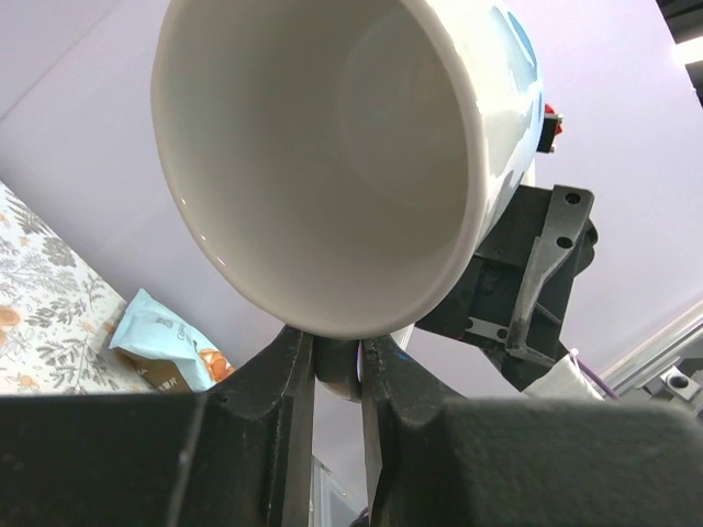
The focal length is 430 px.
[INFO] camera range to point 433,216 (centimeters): 14.3
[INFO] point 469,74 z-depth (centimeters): 7.1
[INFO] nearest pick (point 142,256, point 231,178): point 231,178
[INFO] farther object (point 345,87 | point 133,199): point 133,199
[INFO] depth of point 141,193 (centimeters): 69.7
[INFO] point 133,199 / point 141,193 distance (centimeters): 1.6
